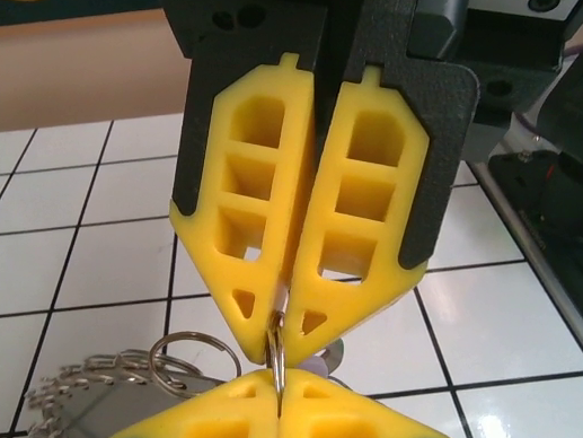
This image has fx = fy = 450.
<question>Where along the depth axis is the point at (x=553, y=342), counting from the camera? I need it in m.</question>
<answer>0.32m</answer>
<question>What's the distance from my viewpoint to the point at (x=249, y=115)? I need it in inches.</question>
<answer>4in</answer>
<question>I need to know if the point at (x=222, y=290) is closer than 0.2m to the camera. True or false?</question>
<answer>True</answer>
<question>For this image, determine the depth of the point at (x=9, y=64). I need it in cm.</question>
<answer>56cm</answer>
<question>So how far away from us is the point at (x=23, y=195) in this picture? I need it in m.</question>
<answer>0.47m</answer>
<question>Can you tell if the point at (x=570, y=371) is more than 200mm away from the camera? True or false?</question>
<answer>True</answer>
